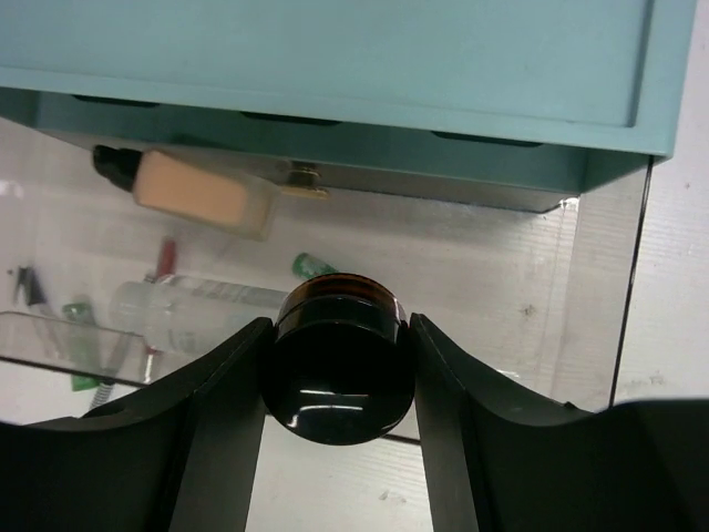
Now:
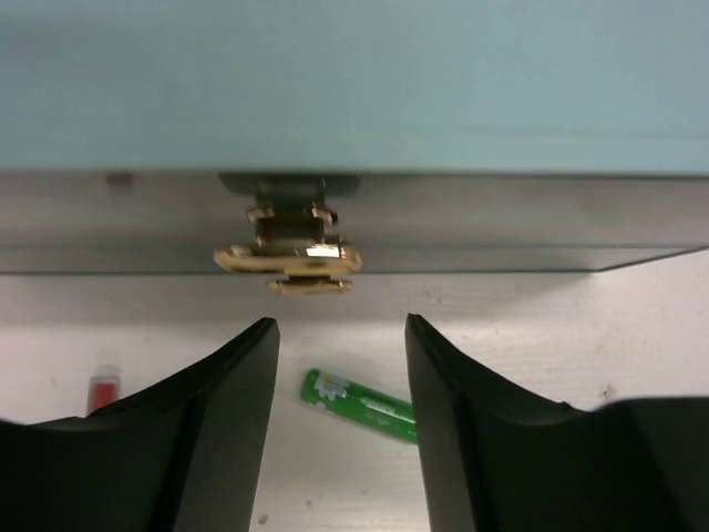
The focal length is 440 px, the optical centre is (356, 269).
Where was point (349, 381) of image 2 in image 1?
[326, 264]
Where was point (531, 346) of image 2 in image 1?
[473, 264]
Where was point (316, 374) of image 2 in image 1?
[303, 256]
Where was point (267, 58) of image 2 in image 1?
[226, 45]
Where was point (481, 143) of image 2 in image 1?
[329, 99]
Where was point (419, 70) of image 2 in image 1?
[302, 56]
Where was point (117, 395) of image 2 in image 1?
[176, 251]
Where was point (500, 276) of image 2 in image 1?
[459, 206]
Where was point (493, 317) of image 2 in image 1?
[447, 237]
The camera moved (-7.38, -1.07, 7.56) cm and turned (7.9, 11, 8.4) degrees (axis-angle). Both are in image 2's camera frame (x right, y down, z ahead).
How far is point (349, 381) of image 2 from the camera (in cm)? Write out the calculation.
Same point in image 1: (326, 264)
Lens distortion: small
With the camera's turn undone = (326, 264) rotated by (-7.9, -11, -8.4) degrees = (243, 337)
Disparity in x = 243 - 349 = -106 px
Pixels from centre = 243 - 356 = -113 px
Depth = (focal length · move right - pixels from centre · move ahead) / disparity = (440 · (-7.38) - (-113) · 7.56) / (-106) = (-3247.2 - (-854.28)) / (-106) = -2392.92 / (-106) = 22.6 cm
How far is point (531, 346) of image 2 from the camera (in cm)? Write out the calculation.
Same point in image 1: (473, 264)
Lens distortion: small
With the camera's turn undone = (473, 264) rotated by (-7.9, -11, -8.4) degrees = (389, 314)
Disparity in x = 389 - 531 = -142 px
Pixels from centre = 389 - 356 = 33 px
Depth = (focal length · move right - pixels from centre · move ahead) / disparity = (440 · (-7.38) - 33 · 7.56) / (-142) = (-3247.2 - 249.48) / (-142) = -3496.68 / (-142) = 24.6 cm
